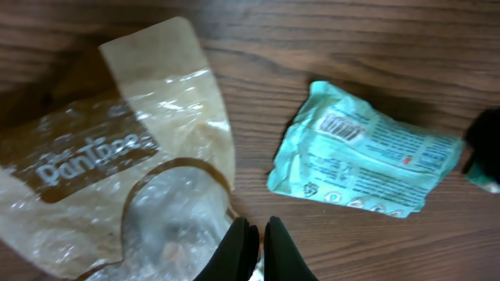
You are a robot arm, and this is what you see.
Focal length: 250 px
To fit around the barcode, the fingers should spread 1.2 cm.
To fit around the teal tissue packet @ 360,160, the fingers should spread 6.6 cm.
From one end to the other, the barcode is roughly 2.5 cm.
From the viewpoint of this photo, the teal tissue packet @ 360,160 is 16.5 cm away.
The barcode has a depth from the camera of 15.7 cm.
